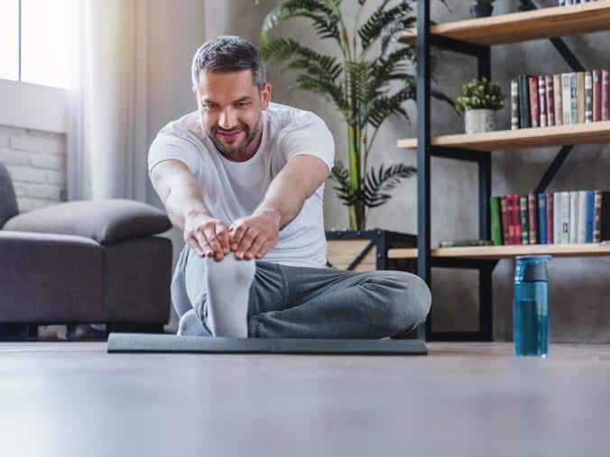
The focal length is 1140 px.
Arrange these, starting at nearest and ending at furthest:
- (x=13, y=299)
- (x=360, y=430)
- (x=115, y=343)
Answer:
(x=360, y=430) → (x=115, y=343) → (x=13, y=299)

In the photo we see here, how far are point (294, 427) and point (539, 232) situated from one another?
3.49 meters

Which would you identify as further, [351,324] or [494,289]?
[494,289]

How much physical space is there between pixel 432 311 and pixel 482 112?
0.89 meters

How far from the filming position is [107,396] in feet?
3.55

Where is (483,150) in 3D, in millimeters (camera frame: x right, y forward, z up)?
(699, 4468, 308)

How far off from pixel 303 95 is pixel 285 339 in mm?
3250

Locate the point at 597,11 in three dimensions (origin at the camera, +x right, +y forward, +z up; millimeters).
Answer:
(1013, 3940, 752)

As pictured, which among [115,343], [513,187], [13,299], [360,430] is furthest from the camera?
[513,187]

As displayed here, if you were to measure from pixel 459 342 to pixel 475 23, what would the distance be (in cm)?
118

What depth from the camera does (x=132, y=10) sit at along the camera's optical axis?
511cm

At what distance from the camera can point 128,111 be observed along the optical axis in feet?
16.6

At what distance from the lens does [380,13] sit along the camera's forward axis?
465cm

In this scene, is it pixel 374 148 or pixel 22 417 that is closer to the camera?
pixel 22 417

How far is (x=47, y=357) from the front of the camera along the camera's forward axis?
6.74 feet

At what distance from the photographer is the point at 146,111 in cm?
512

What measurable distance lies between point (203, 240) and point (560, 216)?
7.56 ft

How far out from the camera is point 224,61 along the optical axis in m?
2.40

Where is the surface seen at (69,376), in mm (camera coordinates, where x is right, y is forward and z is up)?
(-294, 1418, -185)

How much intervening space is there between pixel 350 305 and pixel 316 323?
0.26 feet

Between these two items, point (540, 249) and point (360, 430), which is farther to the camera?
point (540, 249)

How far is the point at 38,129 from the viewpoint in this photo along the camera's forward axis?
485 centimetres

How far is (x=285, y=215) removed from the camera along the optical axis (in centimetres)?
225
